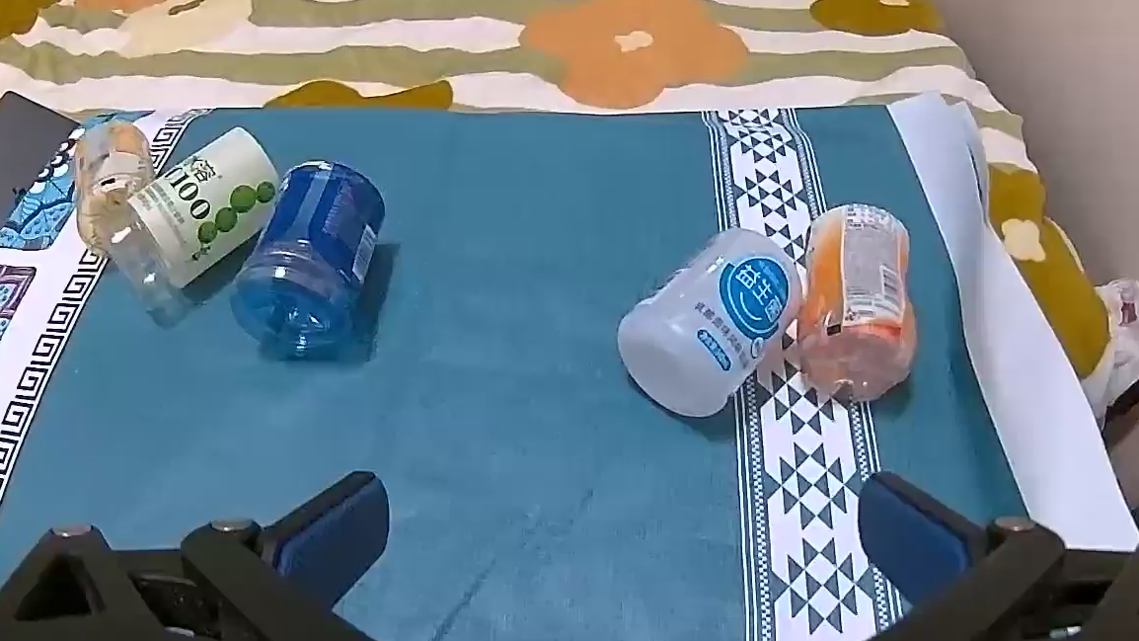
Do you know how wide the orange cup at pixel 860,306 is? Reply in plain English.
Probably around 5.4cm.
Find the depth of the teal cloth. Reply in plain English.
I'd say 35.6cm.
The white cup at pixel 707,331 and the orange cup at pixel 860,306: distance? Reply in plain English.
Around 7.4cm, point to point.
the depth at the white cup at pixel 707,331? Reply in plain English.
31.0cm or so.
